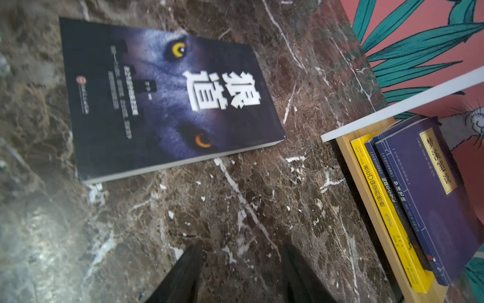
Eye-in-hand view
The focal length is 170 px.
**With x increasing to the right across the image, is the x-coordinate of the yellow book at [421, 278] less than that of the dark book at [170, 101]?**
no

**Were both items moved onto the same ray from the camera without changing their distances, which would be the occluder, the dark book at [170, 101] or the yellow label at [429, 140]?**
the dark book

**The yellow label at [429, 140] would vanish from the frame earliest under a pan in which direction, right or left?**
left

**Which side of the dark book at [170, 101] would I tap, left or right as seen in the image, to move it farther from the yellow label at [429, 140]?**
right

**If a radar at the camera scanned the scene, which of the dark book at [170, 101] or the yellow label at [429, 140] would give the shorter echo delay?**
the dark book

